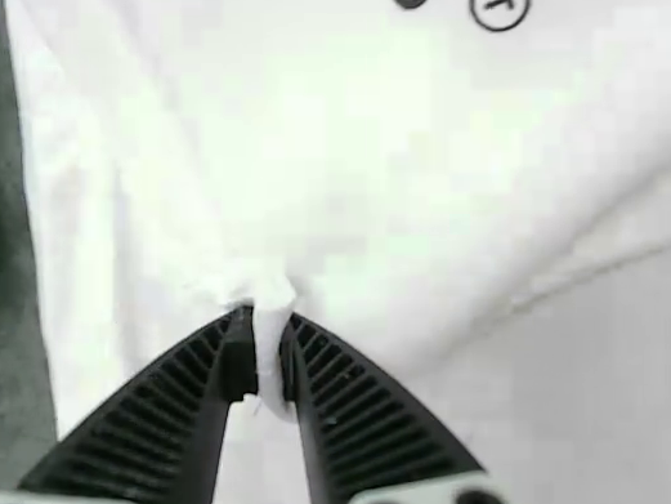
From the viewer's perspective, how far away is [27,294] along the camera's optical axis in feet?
0.439

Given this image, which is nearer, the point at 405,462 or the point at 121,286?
the point at 405,462

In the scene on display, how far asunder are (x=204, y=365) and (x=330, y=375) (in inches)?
0.91

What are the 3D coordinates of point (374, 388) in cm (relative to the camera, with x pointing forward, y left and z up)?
(10.1, -0.6, -2.3)

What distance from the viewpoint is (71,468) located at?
0.081 m

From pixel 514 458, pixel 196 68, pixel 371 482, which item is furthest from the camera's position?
pixel 514 458

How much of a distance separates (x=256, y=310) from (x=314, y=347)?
0.016m

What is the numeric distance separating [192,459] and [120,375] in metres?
0.056

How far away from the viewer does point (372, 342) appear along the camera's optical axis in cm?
12.7

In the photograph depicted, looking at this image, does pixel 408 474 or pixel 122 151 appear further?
pixel 122 151

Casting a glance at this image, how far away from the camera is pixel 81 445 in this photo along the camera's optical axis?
0.085 meters

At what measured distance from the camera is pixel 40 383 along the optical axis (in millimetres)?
139

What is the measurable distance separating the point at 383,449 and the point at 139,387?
41 millimetres

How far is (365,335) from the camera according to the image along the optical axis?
0.414 ft

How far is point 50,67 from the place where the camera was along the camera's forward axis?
0.123 metres

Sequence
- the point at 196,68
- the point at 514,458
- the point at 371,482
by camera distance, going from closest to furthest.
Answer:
the point at 371,482 → the point at 196,68 → the point at 514,458

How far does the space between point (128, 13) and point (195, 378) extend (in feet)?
0.253

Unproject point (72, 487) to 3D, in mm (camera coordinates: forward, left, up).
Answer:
(78, 35, -32)

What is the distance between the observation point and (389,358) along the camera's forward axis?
0.129m

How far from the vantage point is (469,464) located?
0.088 metres

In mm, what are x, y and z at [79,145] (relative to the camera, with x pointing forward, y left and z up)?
(126, 57, 24)

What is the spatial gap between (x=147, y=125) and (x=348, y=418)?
0.075 meters

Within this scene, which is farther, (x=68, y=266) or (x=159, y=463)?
(x=68, y=266)
